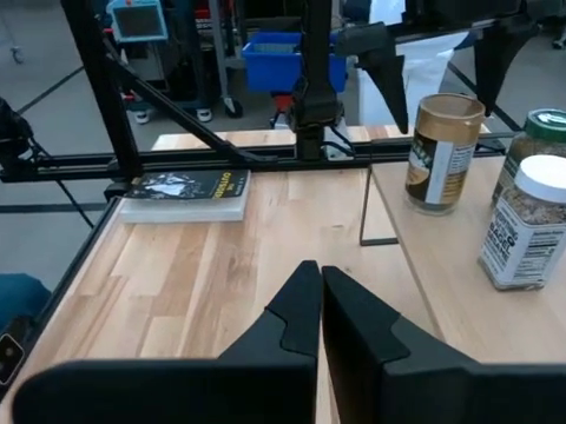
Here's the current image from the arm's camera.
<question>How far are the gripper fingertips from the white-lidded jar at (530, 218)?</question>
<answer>0.234 metres.</answer>
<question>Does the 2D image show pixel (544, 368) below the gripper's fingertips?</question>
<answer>Yes.</answer>
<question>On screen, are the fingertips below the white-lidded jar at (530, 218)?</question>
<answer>Yes.</answer>
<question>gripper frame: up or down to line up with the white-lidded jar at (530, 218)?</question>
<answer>Down.</answer>
